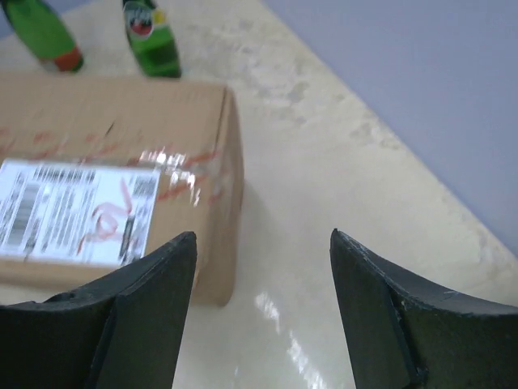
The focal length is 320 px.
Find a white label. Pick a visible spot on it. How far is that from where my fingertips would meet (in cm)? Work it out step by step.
Where the fingertips would meet: at (262, 238), depth ~ 14.9 cm
White label: at (67, 212), depth ~ 23.9 cm
Forward = object depth - fingertip depth = 23.9 - 14.9 = 9.0 cm
Right of the fingertips ~ -14.8 cm
Down from the fingertips ~ -0.8 cm
Distance = sqrt(forward**2 + right**2 + down**2) = sqrt(9.0**2 + (-14.8)**2 + (-0.8)**2) = 17.3 cm
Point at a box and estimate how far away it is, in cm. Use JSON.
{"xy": [121, 164], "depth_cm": 25.3}
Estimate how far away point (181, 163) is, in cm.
25.2
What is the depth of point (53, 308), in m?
0.06
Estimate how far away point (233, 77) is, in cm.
53.0
